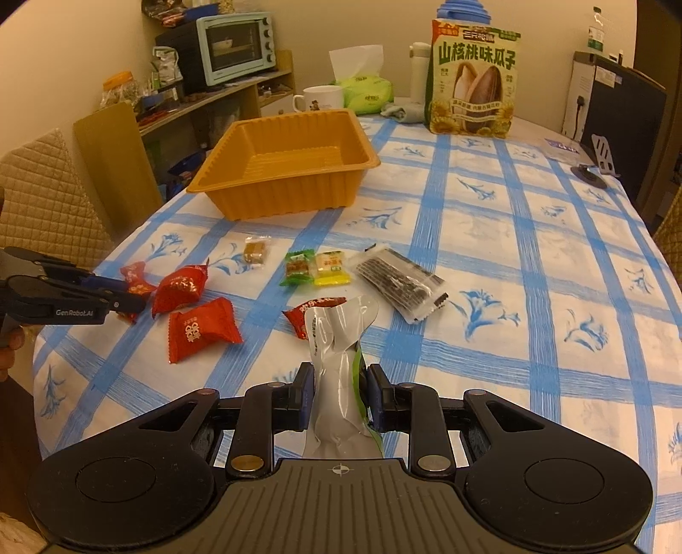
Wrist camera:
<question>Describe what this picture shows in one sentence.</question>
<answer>A black gripper holds a shiny white packet over a table with a blue and white checked cloth, where wrapped snacks, an orange-yellow basket and a large snack bag are set out.</answer>
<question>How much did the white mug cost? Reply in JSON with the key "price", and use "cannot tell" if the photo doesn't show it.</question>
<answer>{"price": "cannot tell"}</answer>
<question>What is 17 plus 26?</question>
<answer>It is 43.</answer>
<question>Looking at this photo, would you say the tissue pack @ (362, 89) is nearer to the camera than the spot @ (255, 252)?</question>
<answer>nope</answer>
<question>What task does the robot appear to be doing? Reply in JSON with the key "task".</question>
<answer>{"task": "picking up wrapped snacks from a table, possibly to put them in a basket"}</answer>
